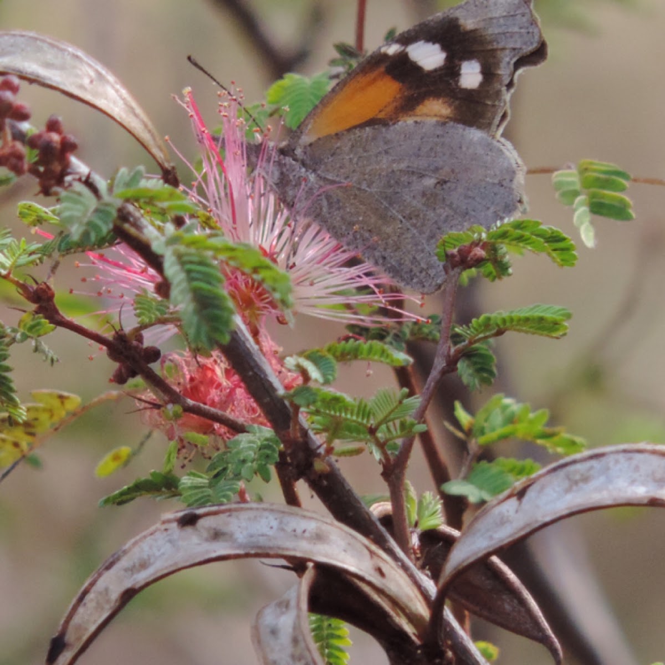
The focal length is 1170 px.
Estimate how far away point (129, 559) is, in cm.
9.4
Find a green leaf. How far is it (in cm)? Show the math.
Location: (511, 242)
Opposite edges: (436, 246), (574, 245)
Apparent span = √((574 - 436)² + (246 - 245)²) = 138 px
True span ≈ 1.3 cm
Distance from the camera = focal length · true span / apparent span = 1170 · 1.3 / 138 = 11.0 cm
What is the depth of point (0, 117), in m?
0.092
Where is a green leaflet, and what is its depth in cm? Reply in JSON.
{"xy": [199, 296], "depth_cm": 8.8}
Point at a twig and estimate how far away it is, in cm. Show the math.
Location: (419, 412)
Opposite edges: (399, 546), (459, 266)
Apparent span = √((459 - 399)² + (546 - 266)²) = 286 px
True span ≈ 2.6 cm
Distance from the camera = focal length · true span / apparent span = 1170 · 2.6 / 286 = 10.6 cm
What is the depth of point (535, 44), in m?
0.149
